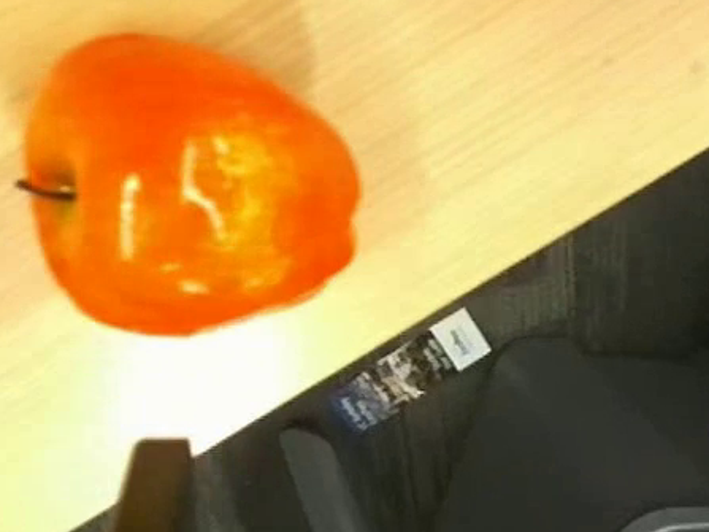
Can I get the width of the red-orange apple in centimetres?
Approximately 8.2 centimetres.

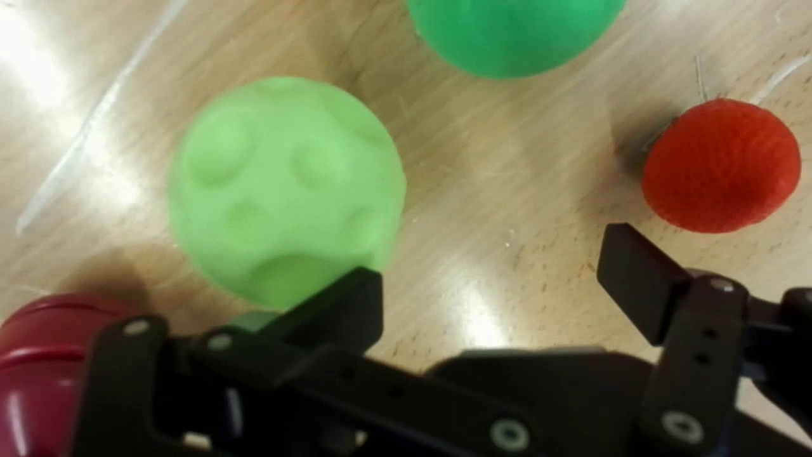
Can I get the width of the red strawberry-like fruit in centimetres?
Approximately 4.1 centimetres.

